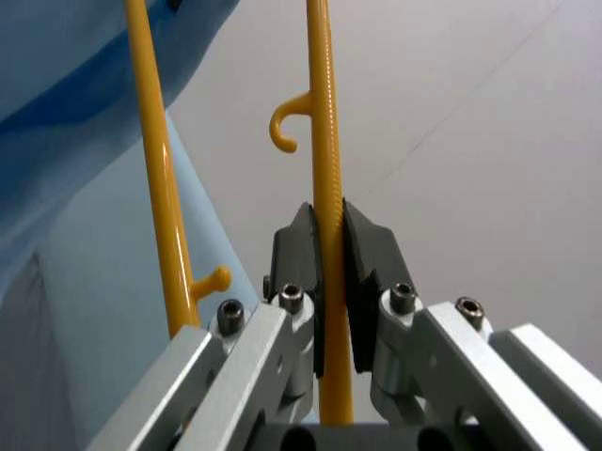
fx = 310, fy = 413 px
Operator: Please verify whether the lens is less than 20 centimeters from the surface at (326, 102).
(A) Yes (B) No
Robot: A
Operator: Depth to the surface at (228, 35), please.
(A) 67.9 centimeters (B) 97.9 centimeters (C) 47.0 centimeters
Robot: B
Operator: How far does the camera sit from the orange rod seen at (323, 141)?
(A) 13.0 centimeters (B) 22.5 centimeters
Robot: A
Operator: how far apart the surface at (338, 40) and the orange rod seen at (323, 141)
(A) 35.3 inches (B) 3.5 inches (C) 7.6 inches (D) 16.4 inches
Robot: A
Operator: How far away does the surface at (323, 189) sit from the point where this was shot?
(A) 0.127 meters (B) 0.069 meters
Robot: A
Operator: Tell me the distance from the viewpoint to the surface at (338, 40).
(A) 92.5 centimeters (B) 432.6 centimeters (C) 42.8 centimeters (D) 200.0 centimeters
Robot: A
